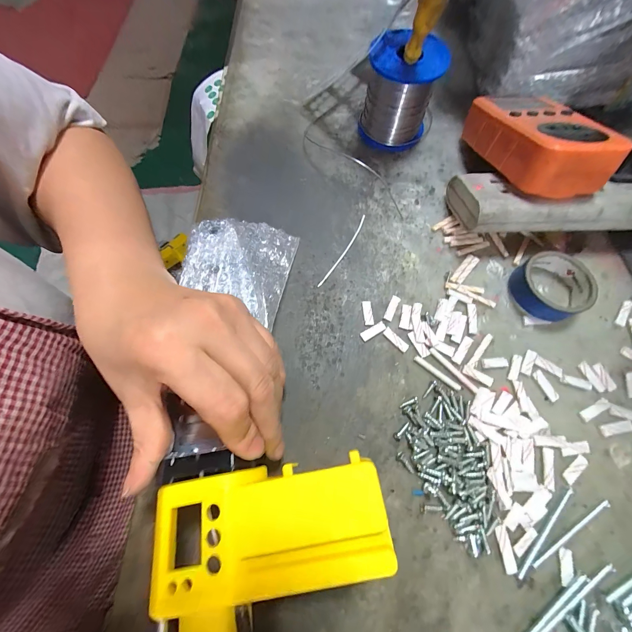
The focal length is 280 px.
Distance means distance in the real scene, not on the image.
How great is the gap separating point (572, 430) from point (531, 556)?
0.084 m

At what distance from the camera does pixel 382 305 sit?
0.731 feet

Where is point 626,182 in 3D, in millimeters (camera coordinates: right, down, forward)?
(244, -105, 220)

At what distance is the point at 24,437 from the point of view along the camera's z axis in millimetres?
151

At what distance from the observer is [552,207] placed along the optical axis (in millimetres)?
208

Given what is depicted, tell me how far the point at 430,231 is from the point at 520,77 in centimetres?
17.1

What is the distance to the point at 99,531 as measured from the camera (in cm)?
25.4

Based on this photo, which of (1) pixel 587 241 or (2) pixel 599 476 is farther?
(1) pixel 587 241

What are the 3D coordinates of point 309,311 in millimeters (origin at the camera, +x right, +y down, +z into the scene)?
(-5, -4, 222)

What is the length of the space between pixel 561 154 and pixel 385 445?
221 millimetres

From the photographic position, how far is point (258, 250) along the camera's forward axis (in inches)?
8.72

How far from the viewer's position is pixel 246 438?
13.9 cm

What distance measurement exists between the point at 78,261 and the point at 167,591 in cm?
18.0

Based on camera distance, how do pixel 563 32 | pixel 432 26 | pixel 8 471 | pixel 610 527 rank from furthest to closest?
pixel 563 32 → pixel 432 26 → pixel 610 527 → pixel 8 471

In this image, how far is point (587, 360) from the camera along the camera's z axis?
0.209 meters

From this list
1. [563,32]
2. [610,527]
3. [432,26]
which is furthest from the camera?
[563,32]

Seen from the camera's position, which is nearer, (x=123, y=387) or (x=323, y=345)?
(x=123, y=387)

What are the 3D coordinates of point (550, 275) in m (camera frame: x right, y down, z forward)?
(0.193, -0.033, 0.231)

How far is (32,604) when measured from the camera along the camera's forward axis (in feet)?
0.760

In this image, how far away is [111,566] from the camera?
268mm

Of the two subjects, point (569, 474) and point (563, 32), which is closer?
point (569, 474)

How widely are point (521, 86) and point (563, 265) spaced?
0.607 ft

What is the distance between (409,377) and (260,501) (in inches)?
4.96
